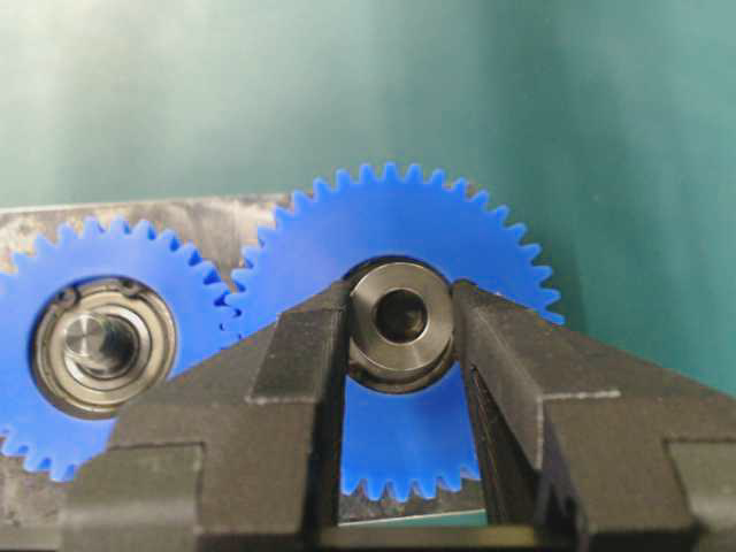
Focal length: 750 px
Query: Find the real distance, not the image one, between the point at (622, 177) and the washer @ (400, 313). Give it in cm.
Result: 12.9 centimeters
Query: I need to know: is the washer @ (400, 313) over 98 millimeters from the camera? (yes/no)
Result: yes
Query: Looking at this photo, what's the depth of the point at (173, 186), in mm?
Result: 257 millimeters
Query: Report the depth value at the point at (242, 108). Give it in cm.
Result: 26.5 centimeters
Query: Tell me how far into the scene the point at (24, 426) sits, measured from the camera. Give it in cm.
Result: 17.2 centimeters
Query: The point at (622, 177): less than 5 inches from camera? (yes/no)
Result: no
